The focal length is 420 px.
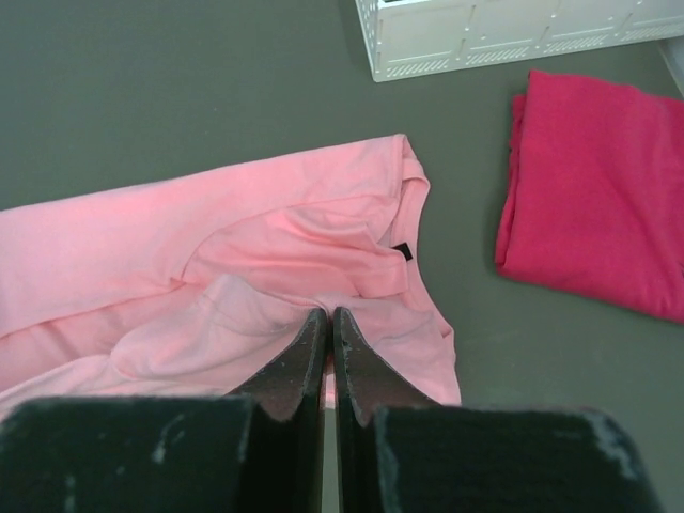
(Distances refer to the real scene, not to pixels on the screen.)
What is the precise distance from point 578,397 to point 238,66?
438 mm

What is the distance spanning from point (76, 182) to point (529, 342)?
43.4 centimetres

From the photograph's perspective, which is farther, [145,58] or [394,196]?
[145,58]

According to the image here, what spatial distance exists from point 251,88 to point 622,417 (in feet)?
1.445

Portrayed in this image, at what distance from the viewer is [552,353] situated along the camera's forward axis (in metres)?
0.337

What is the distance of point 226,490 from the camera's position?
2.9 centimetres

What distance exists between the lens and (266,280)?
353 millimetres

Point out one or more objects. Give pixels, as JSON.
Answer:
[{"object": "pink cloth", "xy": [214, 267]}]

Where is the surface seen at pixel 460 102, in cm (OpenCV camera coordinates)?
(11.6, -15.6, 41.0)

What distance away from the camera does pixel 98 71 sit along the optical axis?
435 mm

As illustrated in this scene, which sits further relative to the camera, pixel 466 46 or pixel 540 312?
pixel 466 46

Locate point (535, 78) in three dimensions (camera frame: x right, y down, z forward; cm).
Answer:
(17.7, -16.6, 37.8)

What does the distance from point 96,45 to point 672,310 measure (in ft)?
1.966

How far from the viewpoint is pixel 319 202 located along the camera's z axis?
14.74 inches

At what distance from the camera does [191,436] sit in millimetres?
32

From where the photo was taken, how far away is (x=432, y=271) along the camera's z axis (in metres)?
0.360

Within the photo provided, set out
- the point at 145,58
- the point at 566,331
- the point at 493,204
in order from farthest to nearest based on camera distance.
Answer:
the point at 145,58 > the point at 493,204 > the point at 566,331

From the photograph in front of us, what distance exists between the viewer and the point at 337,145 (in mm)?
393
